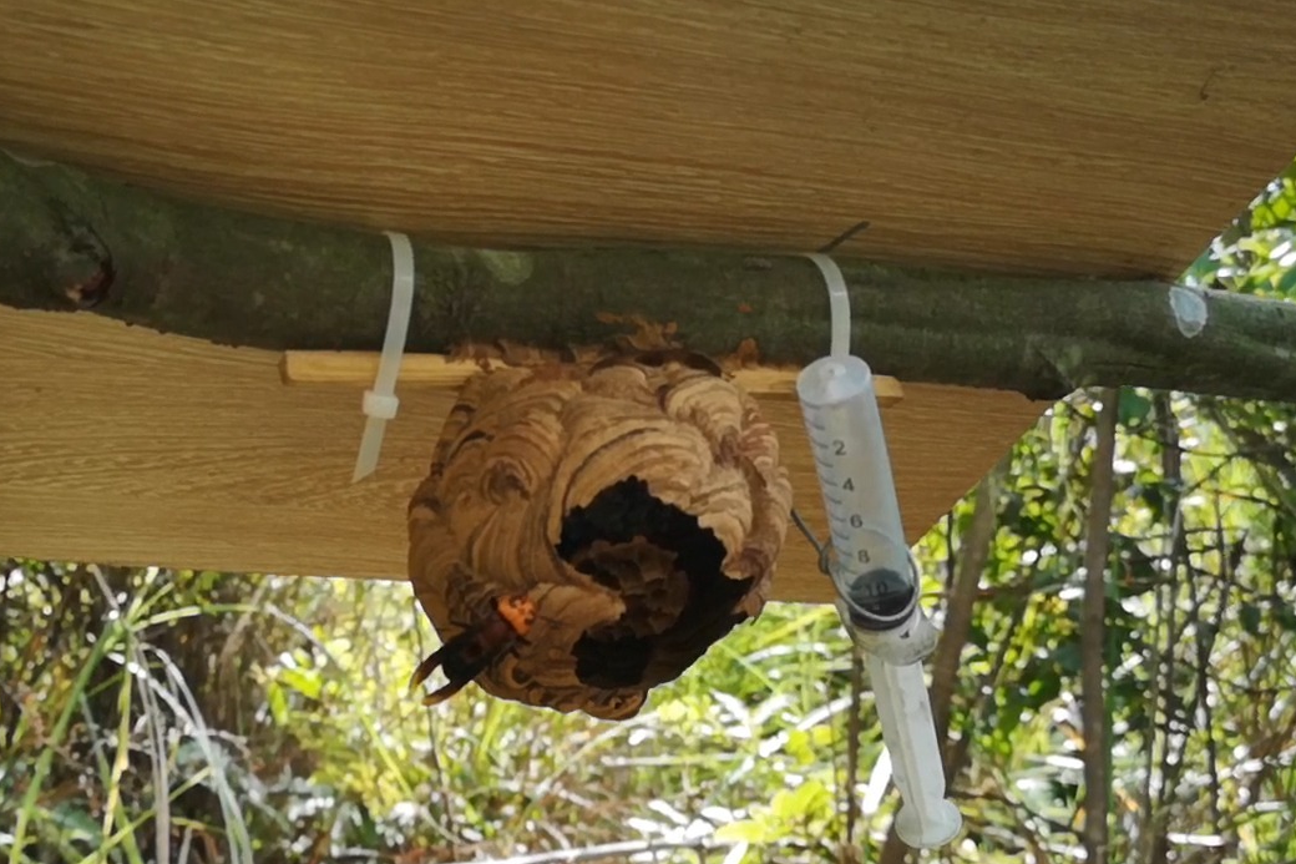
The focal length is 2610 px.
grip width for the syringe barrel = 0.019 m
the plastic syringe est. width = 0.022 m
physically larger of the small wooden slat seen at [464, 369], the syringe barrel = the small wooden slat
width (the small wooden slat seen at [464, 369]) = 0.008 m
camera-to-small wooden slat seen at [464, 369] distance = 0.709 m
